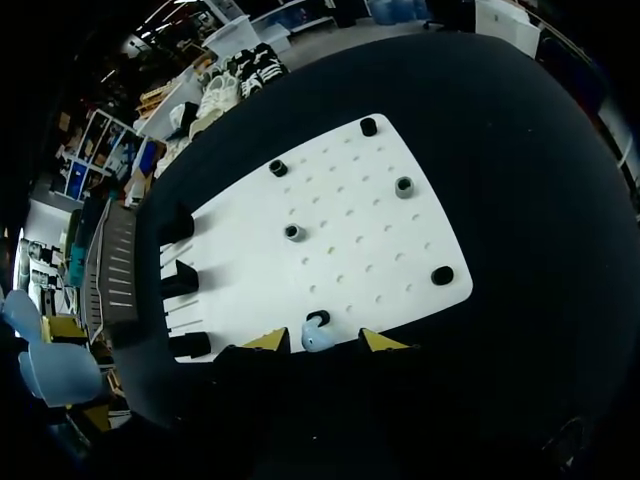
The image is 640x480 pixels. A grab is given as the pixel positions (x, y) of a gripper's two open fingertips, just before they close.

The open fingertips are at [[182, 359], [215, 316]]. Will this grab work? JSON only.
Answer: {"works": true}

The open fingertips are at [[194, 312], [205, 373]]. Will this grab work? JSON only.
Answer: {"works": true}

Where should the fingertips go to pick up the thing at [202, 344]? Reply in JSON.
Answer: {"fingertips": [[191, 322], [202, 364]]}

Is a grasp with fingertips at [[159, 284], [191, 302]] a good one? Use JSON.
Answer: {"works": false, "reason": "slips"}

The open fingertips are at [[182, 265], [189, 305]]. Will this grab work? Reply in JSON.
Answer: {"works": true}

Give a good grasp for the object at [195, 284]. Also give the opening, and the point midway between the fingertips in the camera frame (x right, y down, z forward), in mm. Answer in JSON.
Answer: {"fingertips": [[185, 256], [195, 312]], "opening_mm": 59, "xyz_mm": [-131, 32, 173]}

